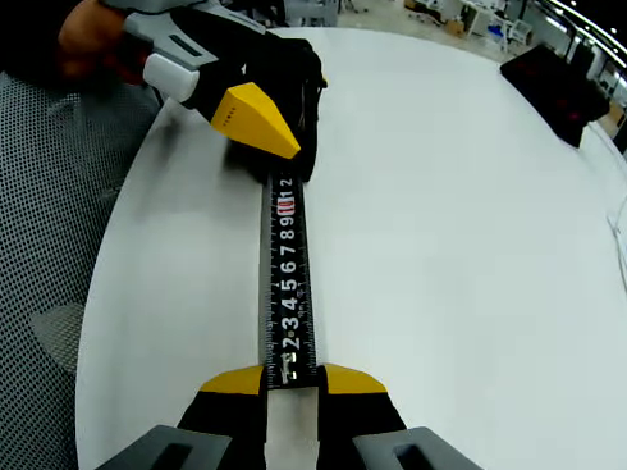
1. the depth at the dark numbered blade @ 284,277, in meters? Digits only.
0.123
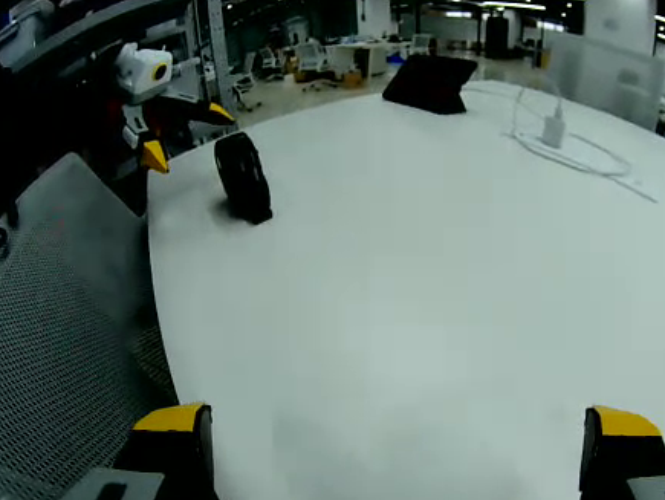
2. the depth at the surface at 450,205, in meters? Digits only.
0.324
